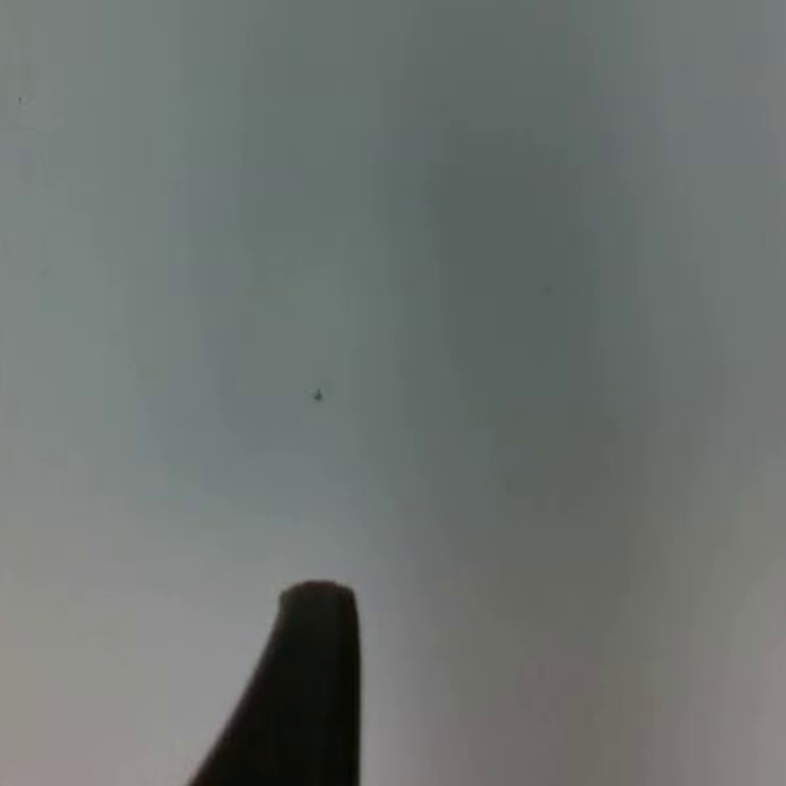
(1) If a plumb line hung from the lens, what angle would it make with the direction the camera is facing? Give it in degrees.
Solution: about 3°
